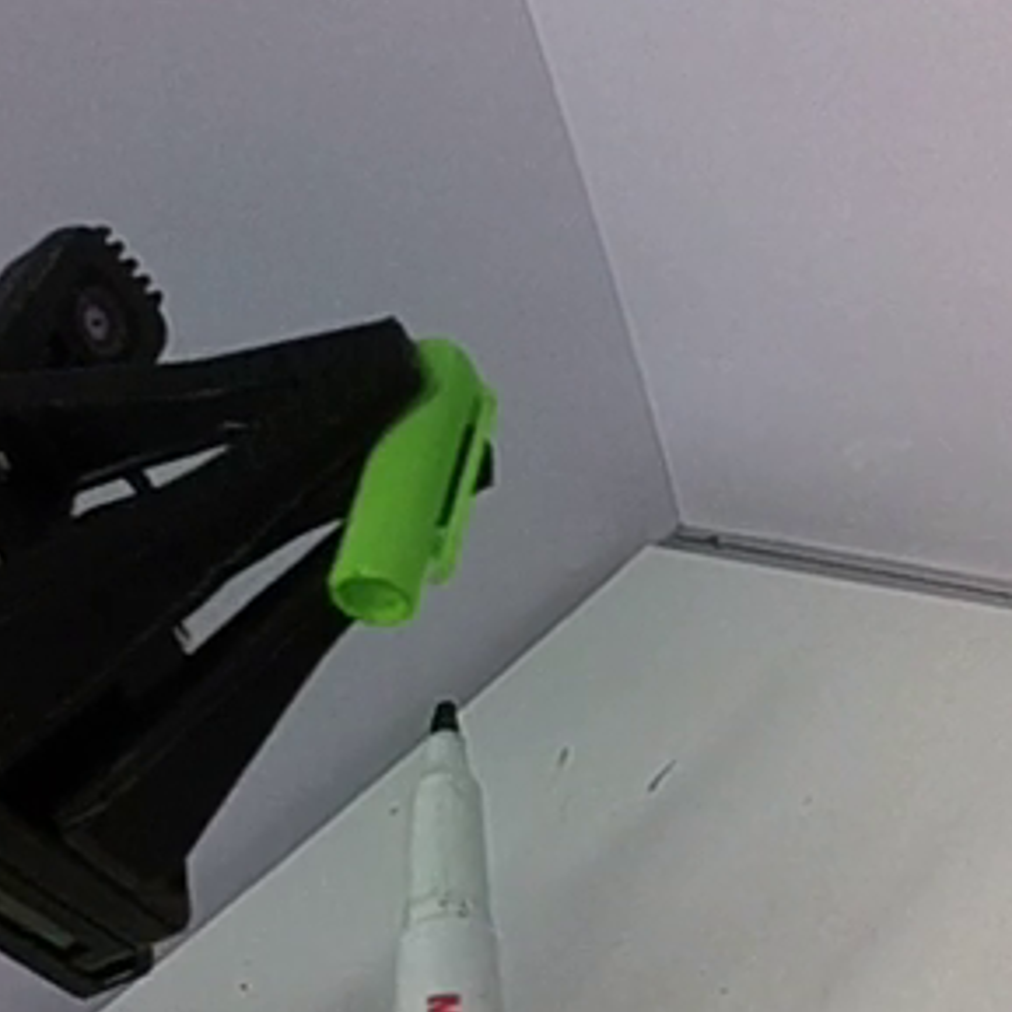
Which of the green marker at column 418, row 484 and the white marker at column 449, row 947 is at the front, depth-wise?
white marker
